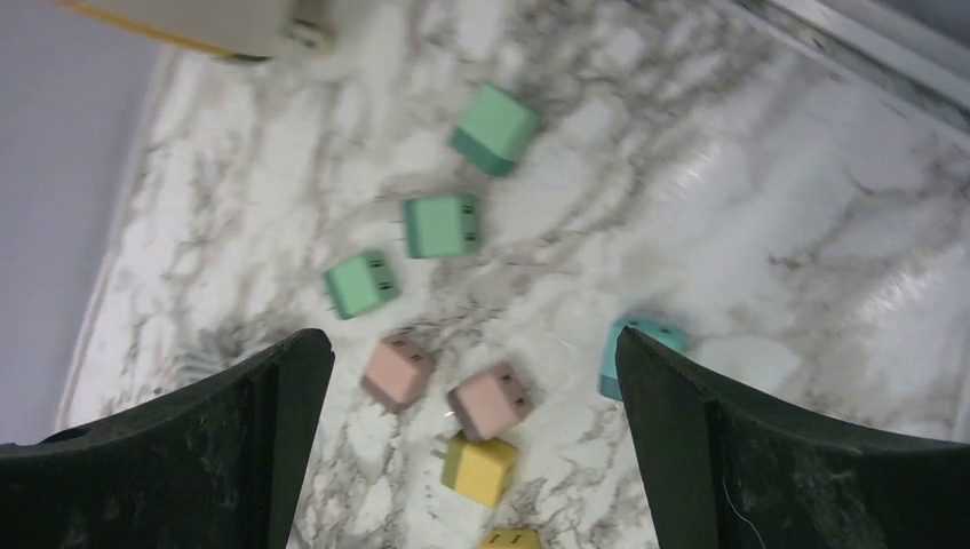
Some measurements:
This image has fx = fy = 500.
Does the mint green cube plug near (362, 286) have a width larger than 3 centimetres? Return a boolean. true
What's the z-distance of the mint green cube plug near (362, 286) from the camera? approx. 36.4 centimetres
